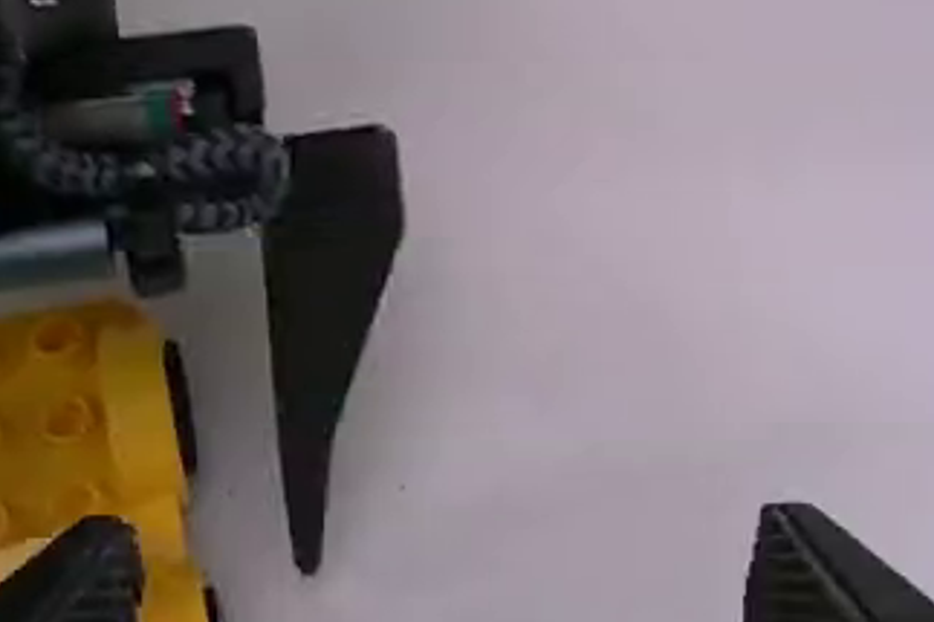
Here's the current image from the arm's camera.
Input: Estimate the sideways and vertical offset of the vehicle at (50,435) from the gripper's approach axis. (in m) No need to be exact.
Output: Left 0.07 m / down 0.06 m
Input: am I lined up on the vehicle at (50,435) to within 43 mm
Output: No
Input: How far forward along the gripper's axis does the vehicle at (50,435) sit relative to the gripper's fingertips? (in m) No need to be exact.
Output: 0.09 m
